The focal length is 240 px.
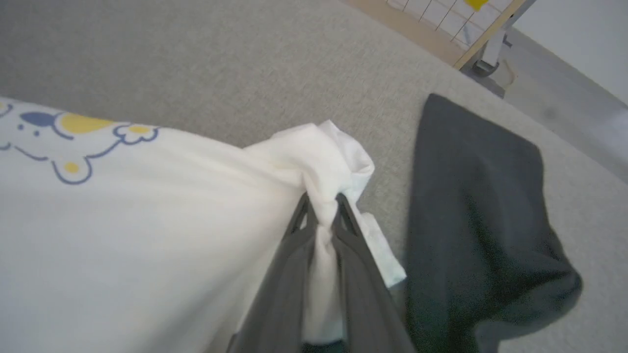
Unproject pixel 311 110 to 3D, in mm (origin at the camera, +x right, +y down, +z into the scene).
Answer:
(-1, -39, 145)

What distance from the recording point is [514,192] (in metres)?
0.153

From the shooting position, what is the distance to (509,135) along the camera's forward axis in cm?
16.8

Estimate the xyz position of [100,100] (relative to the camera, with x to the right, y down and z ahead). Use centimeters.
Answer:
(-11.4, -4.0, 12.6)

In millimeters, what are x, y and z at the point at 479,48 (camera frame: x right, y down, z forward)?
(420, -320, 596)

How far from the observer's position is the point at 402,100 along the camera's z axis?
160mm

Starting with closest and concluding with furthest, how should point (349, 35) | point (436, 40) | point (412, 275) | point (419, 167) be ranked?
point (412, 275), point (419, 167), point (349, 35), point (436, 40)

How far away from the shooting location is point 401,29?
2.174 ft

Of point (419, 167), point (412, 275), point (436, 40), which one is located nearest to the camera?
point (412, 275)

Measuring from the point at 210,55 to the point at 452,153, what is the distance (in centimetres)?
16.2

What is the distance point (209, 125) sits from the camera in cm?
13.1

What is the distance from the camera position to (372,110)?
15.3cm

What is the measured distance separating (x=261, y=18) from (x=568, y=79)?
0.985 metres

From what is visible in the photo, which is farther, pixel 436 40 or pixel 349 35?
pixel 436 40

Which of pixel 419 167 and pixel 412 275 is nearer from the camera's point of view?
pixel 412 275

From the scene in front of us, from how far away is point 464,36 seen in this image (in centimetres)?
59.1

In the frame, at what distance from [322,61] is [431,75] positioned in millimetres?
81

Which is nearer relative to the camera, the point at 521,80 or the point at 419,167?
the point at 419,167

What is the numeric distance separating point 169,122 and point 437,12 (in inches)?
27.62

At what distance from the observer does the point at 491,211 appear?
14.3 cm

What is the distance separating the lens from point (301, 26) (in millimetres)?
165

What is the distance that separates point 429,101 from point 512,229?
95 mm

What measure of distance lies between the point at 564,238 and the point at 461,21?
2.027 feet
